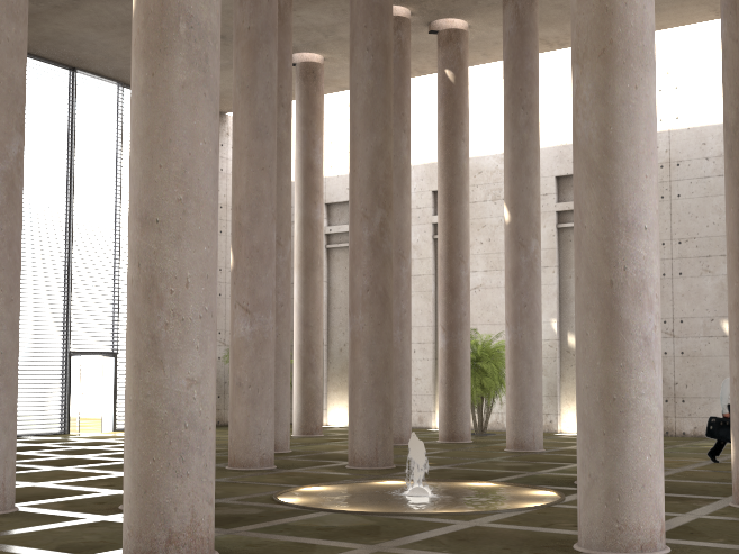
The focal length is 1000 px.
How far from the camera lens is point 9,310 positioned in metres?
12.1

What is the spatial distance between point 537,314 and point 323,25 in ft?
31.3

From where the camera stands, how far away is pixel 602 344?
9052mm

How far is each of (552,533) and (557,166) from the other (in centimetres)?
1975

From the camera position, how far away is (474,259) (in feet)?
98.3

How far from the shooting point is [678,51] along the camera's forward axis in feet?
88.2

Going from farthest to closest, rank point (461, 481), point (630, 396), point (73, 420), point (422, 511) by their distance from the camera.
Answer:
point (73, 420) → point (461, 481) → point (422, 511) → point (630, 396)

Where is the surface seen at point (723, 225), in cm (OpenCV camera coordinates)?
(926, -135, 2579)

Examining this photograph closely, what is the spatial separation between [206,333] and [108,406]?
70.6ft

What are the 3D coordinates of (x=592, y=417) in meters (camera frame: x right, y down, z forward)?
(2.05, 1.29, 9.07)

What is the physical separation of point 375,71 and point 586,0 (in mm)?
8809

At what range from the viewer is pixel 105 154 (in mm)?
29792

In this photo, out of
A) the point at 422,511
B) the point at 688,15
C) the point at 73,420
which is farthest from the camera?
the point at 73,420

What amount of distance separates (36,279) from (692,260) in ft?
58.5

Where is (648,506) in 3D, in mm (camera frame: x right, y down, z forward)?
(2517, 2070, 8865)

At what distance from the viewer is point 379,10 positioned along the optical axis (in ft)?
59.4

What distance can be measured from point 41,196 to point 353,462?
49.1 feet

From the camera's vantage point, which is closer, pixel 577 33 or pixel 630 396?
pixel 630 396

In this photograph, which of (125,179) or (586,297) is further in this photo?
(125,179)

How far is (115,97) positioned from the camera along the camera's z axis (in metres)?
30.6

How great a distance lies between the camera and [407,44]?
24.3 metres

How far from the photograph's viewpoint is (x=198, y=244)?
352 inches

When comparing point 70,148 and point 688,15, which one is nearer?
point 688,15
